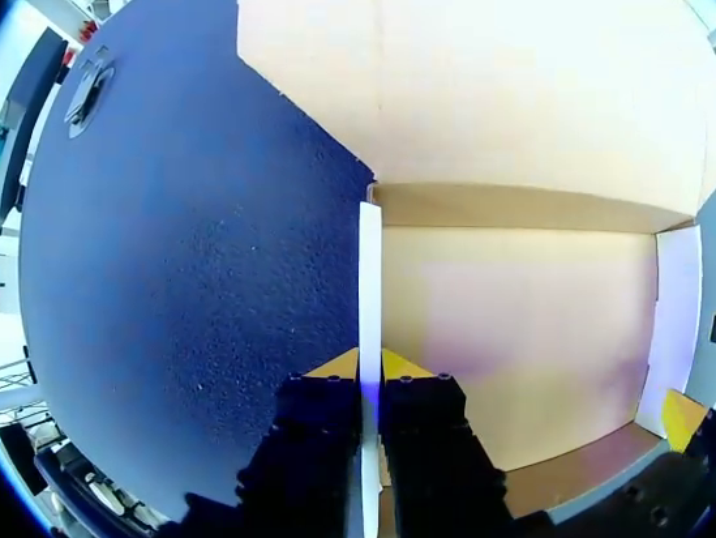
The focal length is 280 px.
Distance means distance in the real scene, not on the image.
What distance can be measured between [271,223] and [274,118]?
56mm

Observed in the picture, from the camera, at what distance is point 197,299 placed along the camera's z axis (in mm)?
123

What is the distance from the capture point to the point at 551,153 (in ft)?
0.331

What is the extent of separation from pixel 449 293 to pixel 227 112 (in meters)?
0.148

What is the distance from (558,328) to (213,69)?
0.248 meters

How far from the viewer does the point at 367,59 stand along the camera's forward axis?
11.0 cm

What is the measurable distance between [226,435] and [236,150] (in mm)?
154

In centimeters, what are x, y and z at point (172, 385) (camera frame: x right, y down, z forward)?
(-11.0, 7.1, 12.5)

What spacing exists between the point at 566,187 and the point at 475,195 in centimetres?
5.1

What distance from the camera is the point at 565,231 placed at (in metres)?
0.105

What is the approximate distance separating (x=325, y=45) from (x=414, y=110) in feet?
0.216

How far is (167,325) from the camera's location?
0.125 metres

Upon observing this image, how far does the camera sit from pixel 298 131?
119mm

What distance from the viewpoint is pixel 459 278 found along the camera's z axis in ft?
0.363

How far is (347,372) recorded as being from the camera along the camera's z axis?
0.282 ft

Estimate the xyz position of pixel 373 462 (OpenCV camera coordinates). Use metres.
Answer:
(0.005, 0.077, 0.089)

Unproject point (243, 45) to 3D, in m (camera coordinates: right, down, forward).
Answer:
(-0.078, -0.142, 0.123)

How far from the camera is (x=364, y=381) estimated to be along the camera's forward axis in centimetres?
8.6
